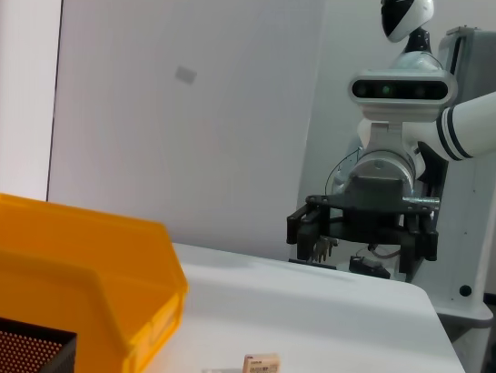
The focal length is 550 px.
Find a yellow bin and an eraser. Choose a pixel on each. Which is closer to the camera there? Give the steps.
Yellow bin: at (97, 276), depth ≈ 41.5 cm
Eraser: at (262, 367), depth ≈ 51.1 cm
Depths: 41.5 < 51.1
Closer to the camera: yellow bin
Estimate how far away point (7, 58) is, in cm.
72.5
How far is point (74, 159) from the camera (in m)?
0.888
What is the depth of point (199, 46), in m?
0.851
